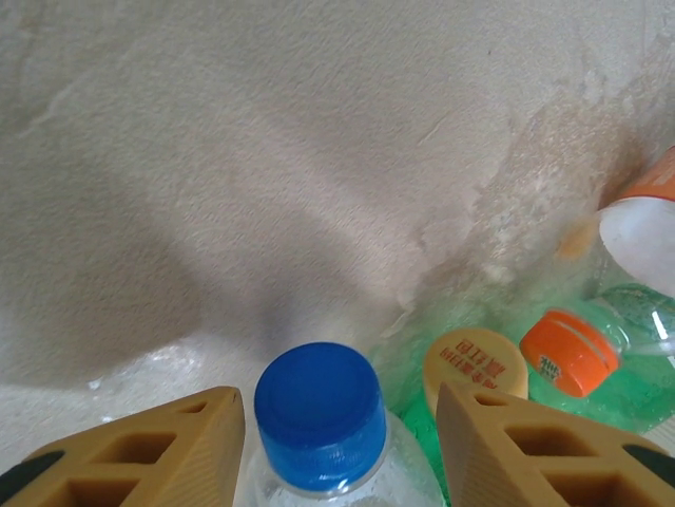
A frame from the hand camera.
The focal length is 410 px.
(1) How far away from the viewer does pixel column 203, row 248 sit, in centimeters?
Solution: 9 cm
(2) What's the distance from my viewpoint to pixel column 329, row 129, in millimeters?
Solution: 94 mm
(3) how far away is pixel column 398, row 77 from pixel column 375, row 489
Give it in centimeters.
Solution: 10 cm
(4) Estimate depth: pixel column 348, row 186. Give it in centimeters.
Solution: 10 cm
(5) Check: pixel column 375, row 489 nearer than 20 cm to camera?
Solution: yes
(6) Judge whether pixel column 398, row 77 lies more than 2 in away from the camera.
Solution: yes
